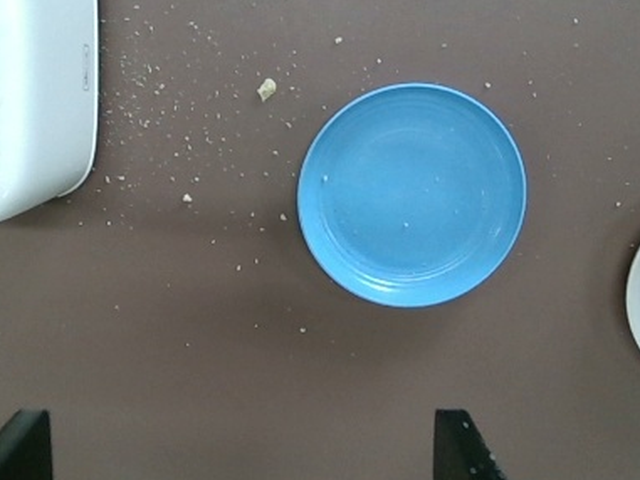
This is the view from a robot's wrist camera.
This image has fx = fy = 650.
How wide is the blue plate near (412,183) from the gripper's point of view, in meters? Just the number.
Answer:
0.196
